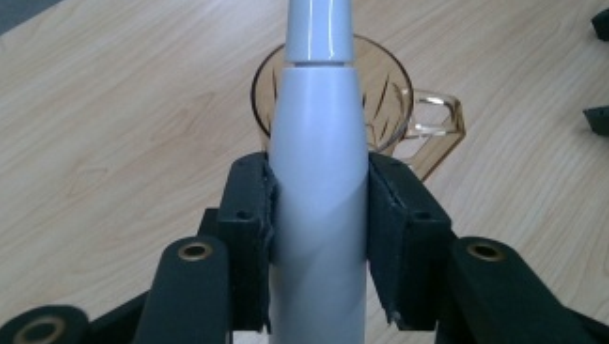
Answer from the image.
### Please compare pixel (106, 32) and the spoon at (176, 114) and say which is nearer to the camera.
not in the image

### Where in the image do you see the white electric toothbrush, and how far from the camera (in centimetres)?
(318, 183), 9.0 cm

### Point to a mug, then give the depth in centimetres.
(388, 98), 22.7 cm

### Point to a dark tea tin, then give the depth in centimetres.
no dark tea tin in view

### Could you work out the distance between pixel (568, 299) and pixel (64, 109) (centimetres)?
37.2

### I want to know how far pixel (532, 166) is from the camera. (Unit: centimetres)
29.1

